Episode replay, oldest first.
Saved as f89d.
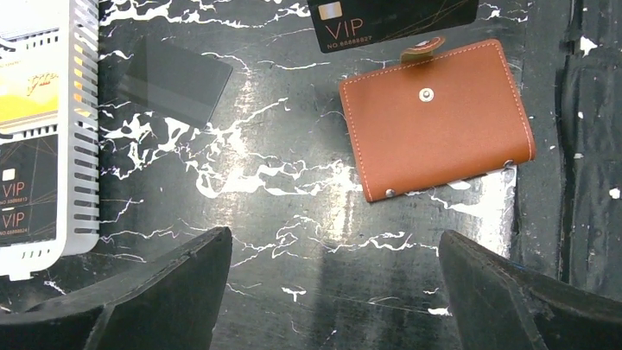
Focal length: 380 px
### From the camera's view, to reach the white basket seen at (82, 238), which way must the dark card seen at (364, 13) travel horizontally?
left

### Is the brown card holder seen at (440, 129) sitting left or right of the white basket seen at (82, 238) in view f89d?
right

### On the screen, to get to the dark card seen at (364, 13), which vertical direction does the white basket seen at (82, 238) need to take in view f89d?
up

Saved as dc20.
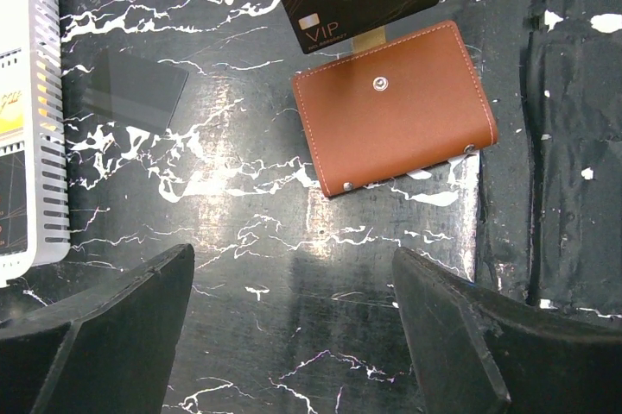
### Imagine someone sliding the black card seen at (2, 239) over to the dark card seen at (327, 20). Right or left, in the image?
right

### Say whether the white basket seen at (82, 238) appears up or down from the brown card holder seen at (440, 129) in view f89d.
down

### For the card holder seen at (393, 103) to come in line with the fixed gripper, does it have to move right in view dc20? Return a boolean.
false

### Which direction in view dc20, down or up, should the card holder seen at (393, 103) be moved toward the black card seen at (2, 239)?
down

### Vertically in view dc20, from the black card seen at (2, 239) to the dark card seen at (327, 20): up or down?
up

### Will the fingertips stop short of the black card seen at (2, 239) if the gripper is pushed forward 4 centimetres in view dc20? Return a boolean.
true

